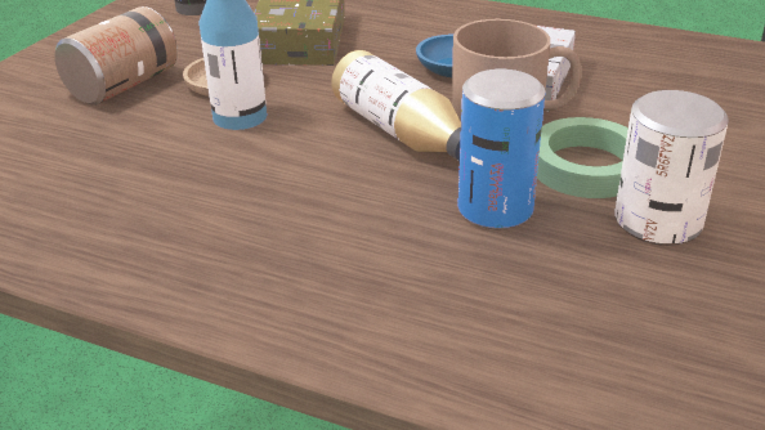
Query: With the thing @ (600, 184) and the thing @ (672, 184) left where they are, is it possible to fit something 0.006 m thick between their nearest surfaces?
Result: yes
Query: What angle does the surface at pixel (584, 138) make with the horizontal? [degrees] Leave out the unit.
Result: 90
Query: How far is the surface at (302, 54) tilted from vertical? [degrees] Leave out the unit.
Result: 0
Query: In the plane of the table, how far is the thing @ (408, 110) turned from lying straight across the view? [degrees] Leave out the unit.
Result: 54
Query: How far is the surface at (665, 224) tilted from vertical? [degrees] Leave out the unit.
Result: 0
